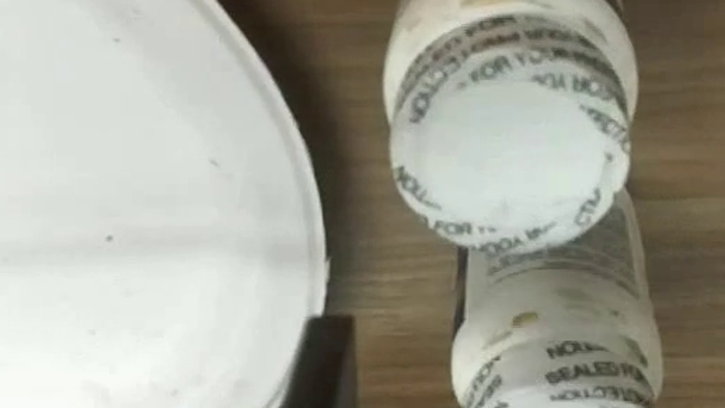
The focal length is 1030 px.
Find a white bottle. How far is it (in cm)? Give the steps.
Location: (556, 334)
Endpoints: (453, 377), (660, 346)
Size in the image = sqrt((660 - 453)^2 + (377 - 346)^2) = 209 px
Actual size: about 4.1 cm
Distance = focal length * actual size / size in the image = 1030 * 4.1 / 209 = 20.2 cm
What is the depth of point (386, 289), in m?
0.293
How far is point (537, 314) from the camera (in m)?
0.199
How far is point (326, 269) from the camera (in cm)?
26.5
